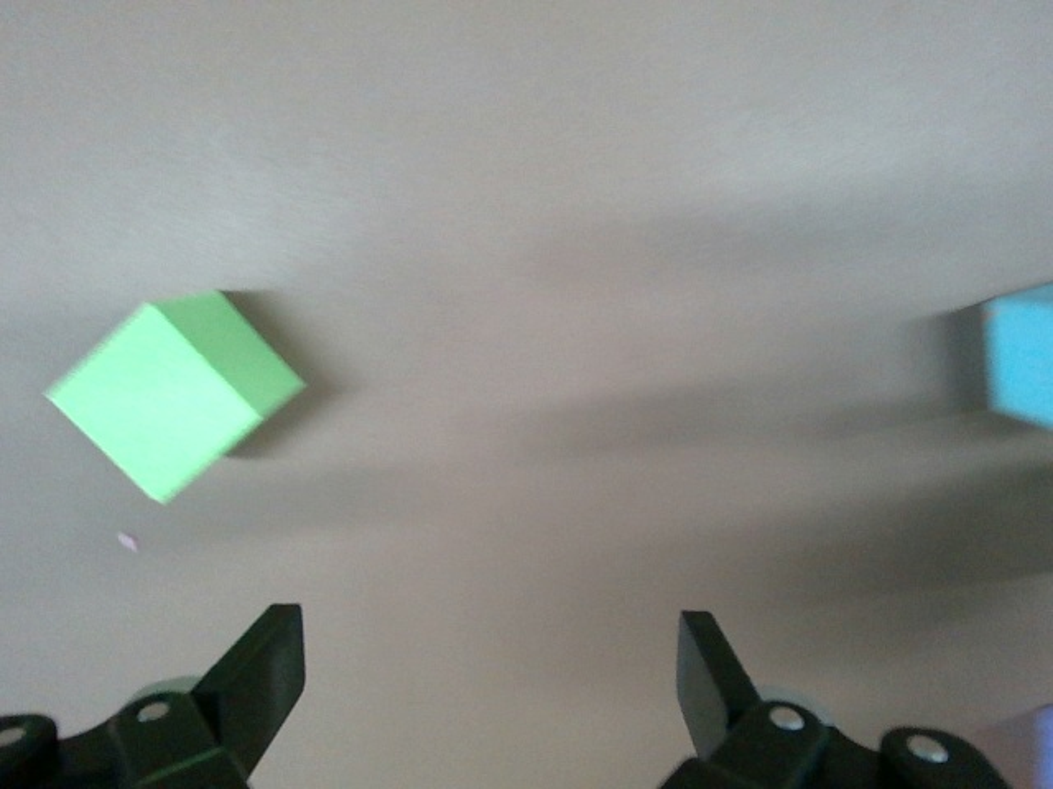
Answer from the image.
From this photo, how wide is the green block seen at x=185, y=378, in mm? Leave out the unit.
82
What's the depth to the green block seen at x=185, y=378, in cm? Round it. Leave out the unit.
26
